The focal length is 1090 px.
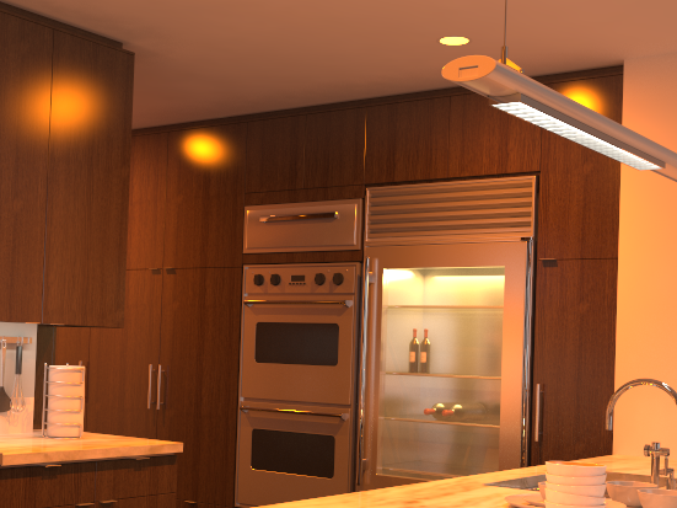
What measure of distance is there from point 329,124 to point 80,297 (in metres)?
1.81

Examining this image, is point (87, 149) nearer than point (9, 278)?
No

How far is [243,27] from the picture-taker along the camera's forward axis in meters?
4.44

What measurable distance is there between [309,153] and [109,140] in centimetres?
140

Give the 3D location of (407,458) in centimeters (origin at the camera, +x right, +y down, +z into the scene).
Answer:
(33, 98, 521)

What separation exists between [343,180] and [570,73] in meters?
1.26

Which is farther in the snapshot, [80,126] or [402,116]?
[402,116]

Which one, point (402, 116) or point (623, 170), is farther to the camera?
point (402, 116)

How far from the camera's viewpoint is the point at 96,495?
13.1 feet

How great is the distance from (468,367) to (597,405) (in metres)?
0.65

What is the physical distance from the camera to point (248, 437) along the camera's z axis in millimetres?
5769

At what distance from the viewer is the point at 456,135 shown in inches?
206

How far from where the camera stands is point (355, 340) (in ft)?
17.8

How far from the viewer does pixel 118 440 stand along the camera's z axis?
14.2ft

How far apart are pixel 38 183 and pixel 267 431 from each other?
204 centimetres

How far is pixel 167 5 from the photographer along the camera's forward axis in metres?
4.18

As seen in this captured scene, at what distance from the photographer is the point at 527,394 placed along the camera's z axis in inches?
192

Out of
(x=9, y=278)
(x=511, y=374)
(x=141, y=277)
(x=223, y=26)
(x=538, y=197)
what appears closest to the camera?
(x=9, y=278)

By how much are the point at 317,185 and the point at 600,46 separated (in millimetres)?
1700

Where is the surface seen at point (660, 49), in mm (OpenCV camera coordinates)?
(1322, -834, 4581)

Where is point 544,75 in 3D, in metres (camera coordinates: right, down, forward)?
(0.94, -0.80, 5.04)

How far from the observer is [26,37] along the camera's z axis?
167 inches

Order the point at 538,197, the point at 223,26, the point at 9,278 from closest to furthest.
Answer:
1. the point at 9,278
2. the point at 223,26
3. the point at 538,197
